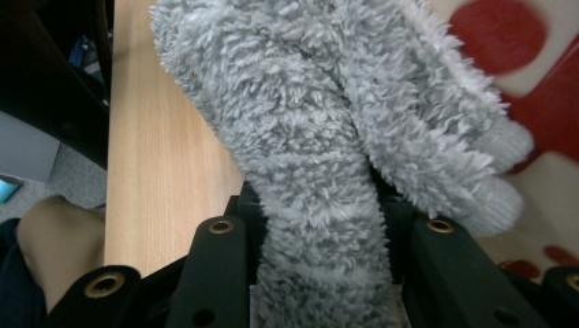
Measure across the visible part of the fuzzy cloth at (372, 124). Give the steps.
True size ≈ 6.9 cm
Edges: (245, 175), (489, 79)
Size in the image = √((489 − 245)² + (175 − 79)²) = 262 px
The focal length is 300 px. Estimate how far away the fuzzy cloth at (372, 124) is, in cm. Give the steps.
Depth = focal length × true size ÷ size in the image = 300 × 6.9 ÷ 262 = 7.9 cm
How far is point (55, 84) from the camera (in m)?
0.25
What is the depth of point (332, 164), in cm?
7.3
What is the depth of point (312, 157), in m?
0.07
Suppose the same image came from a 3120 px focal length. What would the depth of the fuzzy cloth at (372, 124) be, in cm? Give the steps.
Depth = focal length × true size ÷ size in the image = 3120 × 6.9 ÷ 262 = 82.2 cm
